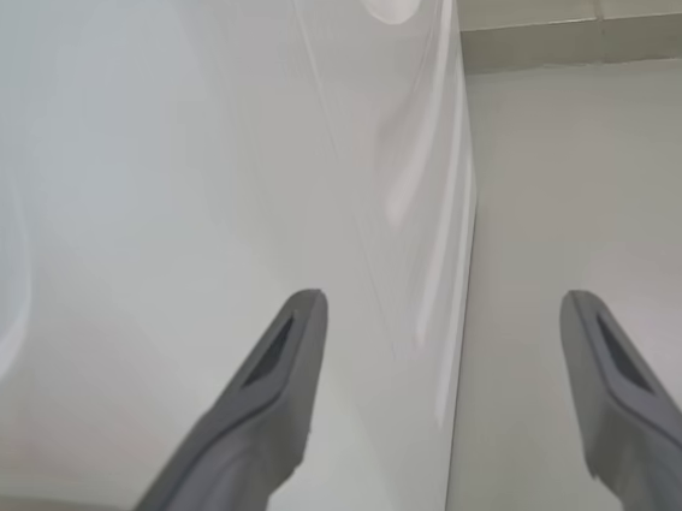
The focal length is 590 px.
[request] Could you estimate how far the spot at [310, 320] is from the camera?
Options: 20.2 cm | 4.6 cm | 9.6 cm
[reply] 9.6 cm
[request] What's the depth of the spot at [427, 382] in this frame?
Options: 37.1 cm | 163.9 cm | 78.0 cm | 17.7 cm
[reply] 37.1 cm
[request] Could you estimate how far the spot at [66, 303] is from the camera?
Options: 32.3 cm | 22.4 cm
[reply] 22.4 cm
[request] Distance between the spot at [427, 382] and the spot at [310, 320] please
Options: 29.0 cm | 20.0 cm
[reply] 29.0 cm
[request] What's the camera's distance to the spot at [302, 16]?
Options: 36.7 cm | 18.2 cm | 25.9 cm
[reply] 18.2 cm
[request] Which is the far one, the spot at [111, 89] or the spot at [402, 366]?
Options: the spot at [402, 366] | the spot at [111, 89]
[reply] the spot at [402, 366]
